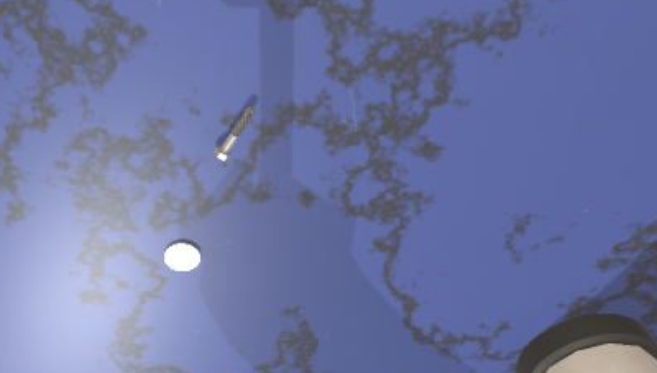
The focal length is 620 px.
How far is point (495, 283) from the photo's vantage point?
0.416m

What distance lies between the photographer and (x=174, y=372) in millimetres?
428

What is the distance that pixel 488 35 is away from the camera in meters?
0.316

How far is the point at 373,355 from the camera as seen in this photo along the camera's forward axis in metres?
0.443

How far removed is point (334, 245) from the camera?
38.0cm

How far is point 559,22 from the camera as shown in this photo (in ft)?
1.043

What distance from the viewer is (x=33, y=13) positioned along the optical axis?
0.892 feet

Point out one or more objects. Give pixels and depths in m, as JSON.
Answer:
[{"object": "bolt", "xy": [234, 135], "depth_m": 0.319}, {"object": "coin", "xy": [181, 257], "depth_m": 0.366}]
